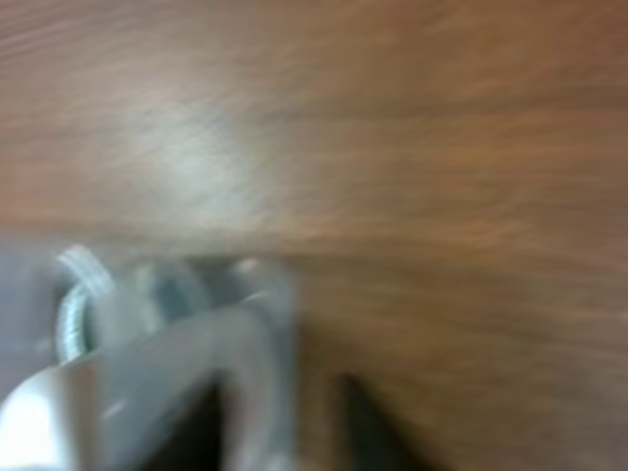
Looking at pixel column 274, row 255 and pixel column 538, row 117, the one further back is pixel column 274, row 255.
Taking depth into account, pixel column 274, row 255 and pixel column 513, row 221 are 9 cm apart.
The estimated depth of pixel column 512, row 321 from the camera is 14 cm.
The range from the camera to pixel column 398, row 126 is 15 cm.
